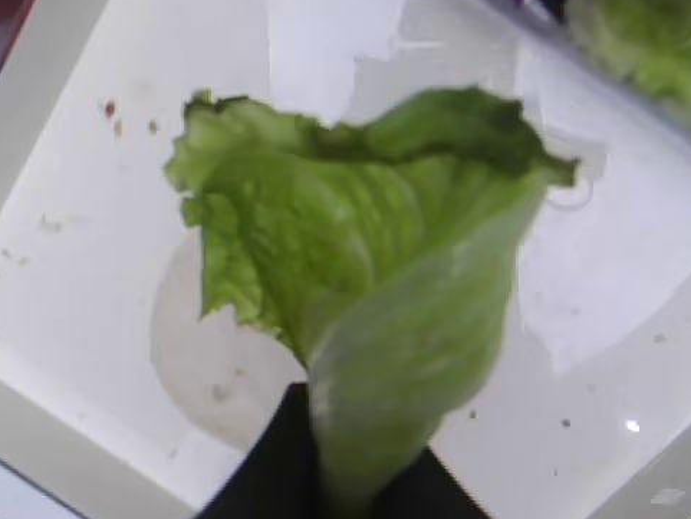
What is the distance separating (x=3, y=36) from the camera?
206 millimetres

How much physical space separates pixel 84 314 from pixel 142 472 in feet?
0.22

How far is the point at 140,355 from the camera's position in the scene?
0.854ft

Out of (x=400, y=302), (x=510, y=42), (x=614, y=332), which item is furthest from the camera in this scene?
(x=614, y=332)

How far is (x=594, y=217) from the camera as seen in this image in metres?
0.22

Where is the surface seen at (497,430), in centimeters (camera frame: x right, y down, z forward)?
(5.3, 6.0, 24.6)

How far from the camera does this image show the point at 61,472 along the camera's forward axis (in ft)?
0.86

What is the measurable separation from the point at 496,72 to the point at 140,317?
14.9 cm

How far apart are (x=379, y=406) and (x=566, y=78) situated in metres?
0.15

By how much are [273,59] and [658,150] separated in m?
0.12

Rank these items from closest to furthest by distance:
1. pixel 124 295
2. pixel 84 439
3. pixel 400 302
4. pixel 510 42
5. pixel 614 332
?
pixel 400 302, pixel 510 42, pixel 614 332, pixel 124 295, pixel 84 439

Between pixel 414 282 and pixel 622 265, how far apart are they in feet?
0.49

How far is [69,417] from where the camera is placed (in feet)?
0.90

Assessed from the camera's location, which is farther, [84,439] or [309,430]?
[84,439]

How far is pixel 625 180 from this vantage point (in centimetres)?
21.3

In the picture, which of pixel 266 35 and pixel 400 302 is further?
pixel 266 35

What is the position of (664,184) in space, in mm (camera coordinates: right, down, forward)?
(96, -22, 211)

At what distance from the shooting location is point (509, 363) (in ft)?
0.78

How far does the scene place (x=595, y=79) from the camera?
20.5cm

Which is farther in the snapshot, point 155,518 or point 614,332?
point 155,518

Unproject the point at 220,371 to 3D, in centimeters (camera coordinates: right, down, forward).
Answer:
(-4.3, 3.8, 24.1)

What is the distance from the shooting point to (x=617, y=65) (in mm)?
176
